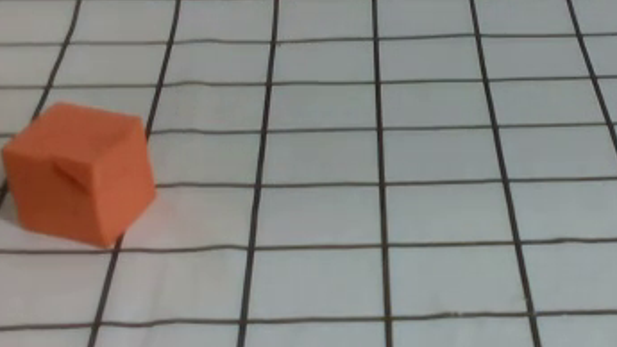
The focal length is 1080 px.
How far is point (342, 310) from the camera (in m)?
0.31
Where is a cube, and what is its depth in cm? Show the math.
Pixel: (79, 177)
Opposite edges: (4, 158), (155, 189)
Size in the image = √((155 − 4)² + (189 − 158)²) = 154 px
Real size ≈ 4.6 cm
Distance = focal length × real size ÷ size in the image = 1080 × 4.6 ÷ 154 = 32.3 cm
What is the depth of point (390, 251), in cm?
33.2
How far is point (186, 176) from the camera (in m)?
0.36
